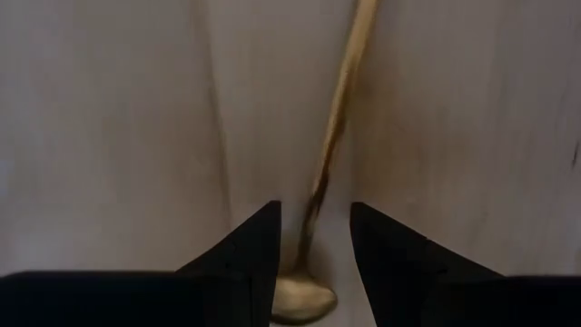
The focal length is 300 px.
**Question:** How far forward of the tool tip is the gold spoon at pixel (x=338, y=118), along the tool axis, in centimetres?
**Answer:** 0.9cm

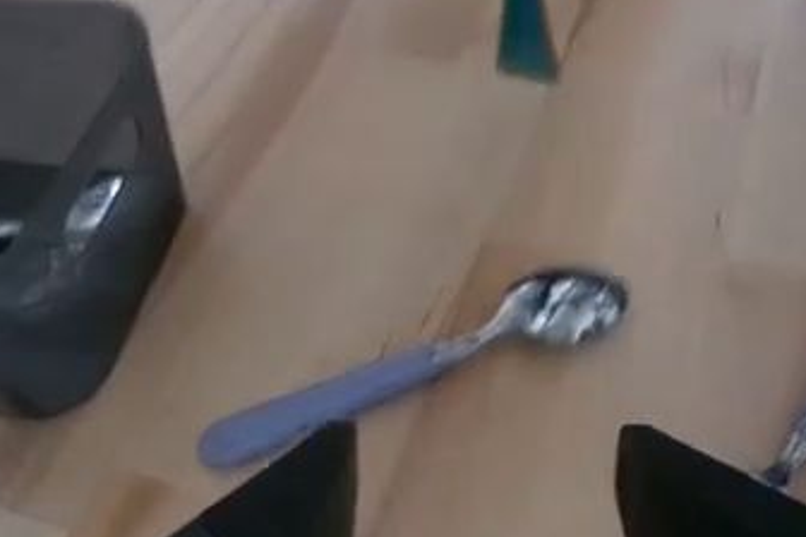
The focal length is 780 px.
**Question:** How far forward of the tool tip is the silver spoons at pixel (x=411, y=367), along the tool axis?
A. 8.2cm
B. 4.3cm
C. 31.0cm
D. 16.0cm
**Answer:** D.

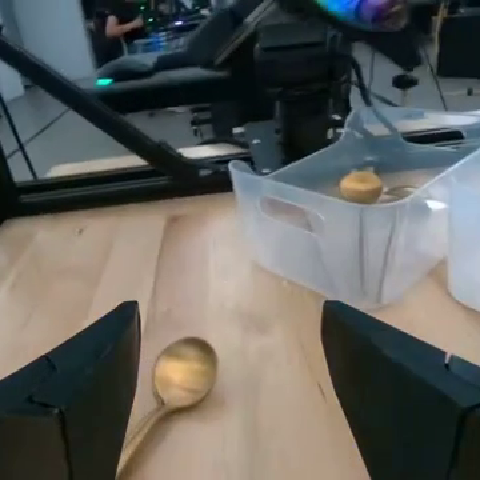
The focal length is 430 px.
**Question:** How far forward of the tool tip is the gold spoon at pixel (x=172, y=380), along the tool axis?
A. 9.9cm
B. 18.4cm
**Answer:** A.

